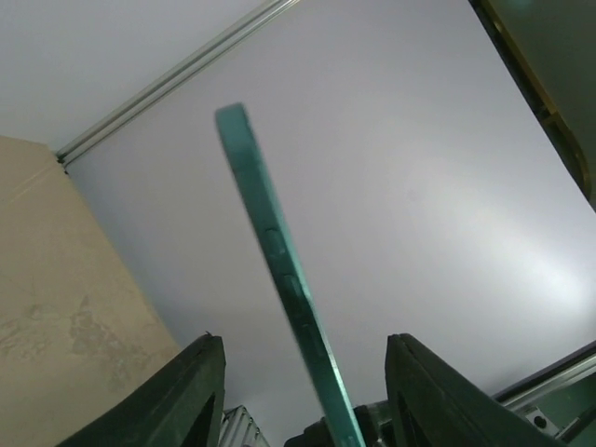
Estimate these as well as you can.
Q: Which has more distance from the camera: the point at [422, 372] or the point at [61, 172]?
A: point at [61, 172]
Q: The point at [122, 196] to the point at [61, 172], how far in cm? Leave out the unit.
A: 12.9
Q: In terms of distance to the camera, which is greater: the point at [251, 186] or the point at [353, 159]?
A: point at [353, 159]
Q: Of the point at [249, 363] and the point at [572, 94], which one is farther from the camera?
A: point at [572, 94]
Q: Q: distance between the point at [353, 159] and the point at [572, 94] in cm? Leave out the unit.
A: 173.1
